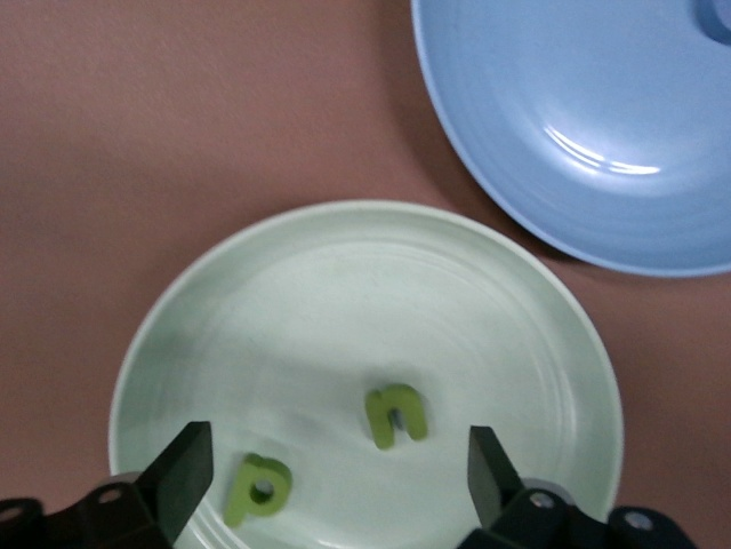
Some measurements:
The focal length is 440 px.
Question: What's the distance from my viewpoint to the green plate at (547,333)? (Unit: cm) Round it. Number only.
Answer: 18

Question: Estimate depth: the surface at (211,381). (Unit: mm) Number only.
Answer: 185

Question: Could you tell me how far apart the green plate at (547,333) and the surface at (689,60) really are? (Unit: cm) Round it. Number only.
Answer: 12

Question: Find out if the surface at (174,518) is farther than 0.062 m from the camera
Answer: yes

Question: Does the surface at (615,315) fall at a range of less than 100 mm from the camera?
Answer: no

